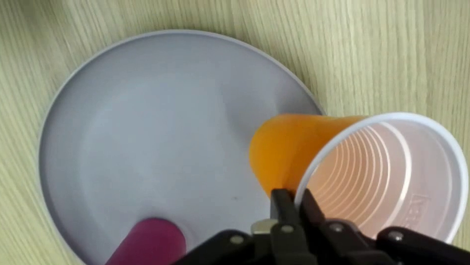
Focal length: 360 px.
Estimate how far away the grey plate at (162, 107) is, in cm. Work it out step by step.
Real size ~ 24.9 cm
Opposite edges: (39, 176), (314, 100)
Size in pixels = sqrt((314 - 39)**2 + (176 - 100)**2) = 285 px
Depth = focal length * real size / size in pixels = 360 * 24.9 / 285 = 31.5 cm
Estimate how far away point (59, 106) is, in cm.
30.5
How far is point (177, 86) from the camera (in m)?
0.29
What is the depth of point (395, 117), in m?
0.15
